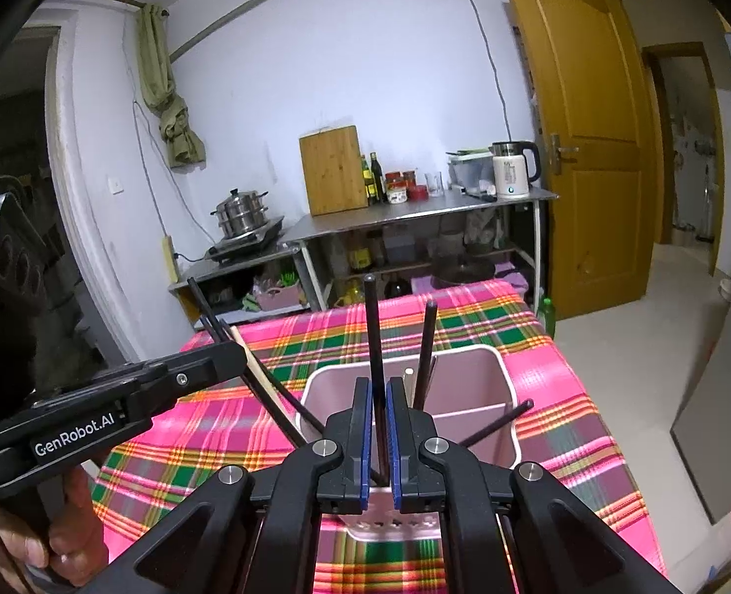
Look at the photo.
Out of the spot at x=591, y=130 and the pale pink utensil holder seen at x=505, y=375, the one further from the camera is the spot at x=591, y=130.
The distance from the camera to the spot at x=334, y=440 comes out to 8 centimetres.
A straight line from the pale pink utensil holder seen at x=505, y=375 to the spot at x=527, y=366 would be 21 centimetres long.
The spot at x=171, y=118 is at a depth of 119 centimetres.
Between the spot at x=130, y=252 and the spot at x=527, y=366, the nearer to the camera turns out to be the spot at x=527, y=366.
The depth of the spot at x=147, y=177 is 116 centimetres.
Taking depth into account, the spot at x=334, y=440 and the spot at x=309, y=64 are 174 centimetres apart.
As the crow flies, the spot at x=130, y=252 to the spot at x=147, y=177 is 42 centimetres.
